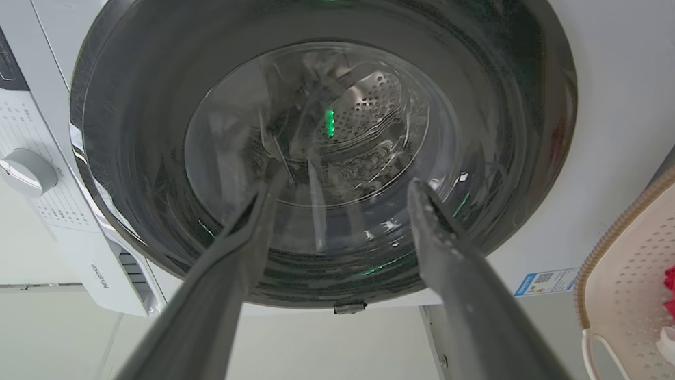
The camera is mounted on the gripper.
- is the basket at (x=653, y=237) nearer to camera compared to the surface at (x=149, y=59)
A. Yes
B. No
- B
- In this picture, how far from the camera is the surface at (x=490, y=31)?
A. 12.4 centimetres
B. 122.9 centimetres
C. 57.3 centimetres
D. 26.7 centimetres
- D
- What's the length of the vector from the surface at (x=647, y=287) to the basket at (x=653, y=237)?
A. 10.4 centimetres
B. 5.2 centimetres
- A
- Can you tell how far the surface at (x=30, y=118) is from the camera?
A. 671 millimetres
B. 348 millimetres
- B
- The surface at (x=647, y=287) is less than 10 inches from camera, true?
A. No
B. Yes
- A
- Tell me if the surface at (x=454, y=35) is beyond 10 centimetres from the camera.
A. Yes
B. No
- A
